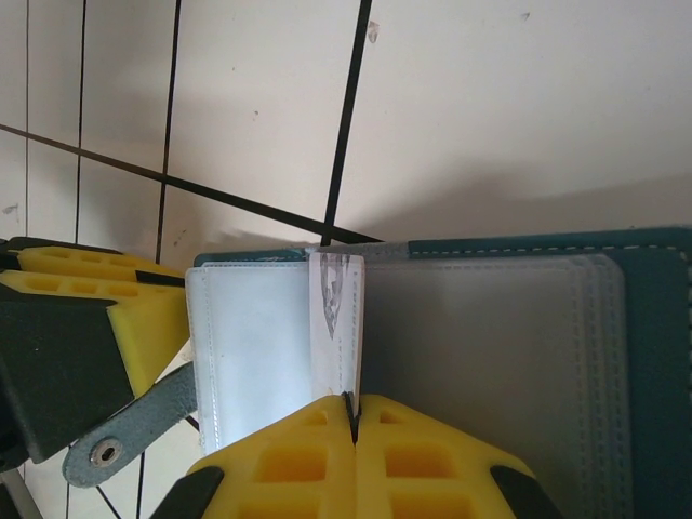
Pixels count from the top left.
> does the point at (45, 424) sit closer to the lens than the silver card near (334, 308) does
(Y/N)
N.
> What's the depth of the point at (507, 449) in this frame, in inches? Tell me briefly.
In camera coordinates, the point at (507, 449) has a depth of 3.5 in.
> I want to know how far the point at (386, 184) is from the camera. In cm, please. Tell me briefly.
The point at (386, 184) sits 11.5 cm from the camera.
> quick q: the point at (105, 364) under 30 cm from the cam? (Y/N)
Y.
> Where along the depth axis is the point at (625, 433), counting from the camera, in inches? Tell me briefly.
Measured from the camera, the point at (625, 433) is 3.0 in away.
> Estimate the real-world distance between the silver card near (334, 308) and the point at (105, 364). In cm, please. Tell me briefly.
From the silver card near (334, 308) to the point at (105, 364) it is 8.3 cm.
